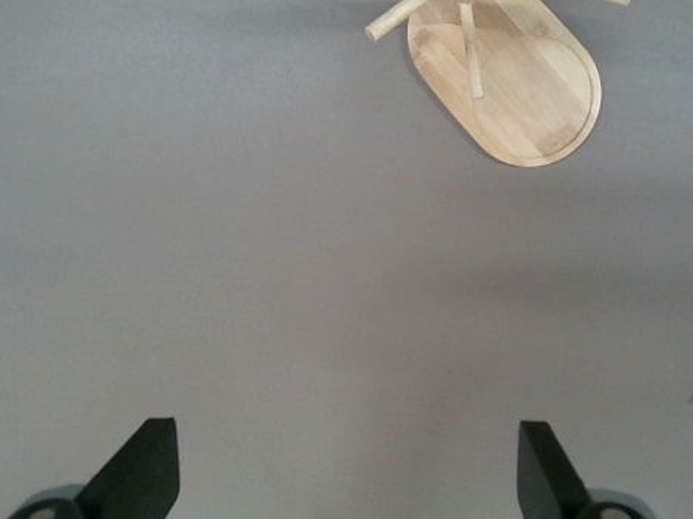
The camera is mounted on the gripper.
camera to the rack @ (507, 73) distance pls
Round it. Answer: 22 in
camera to the point at (6, 187) distance pls
Round it. Answer: 25 in
camera to the point at (498, 363) distance pls
Round it. Answer: 25 in
camera to the point at (221, 409) distance pls
Round it. Answer: 27 in
camera to the point at (147, 91) distance pls
Round it. Answer: 24 in
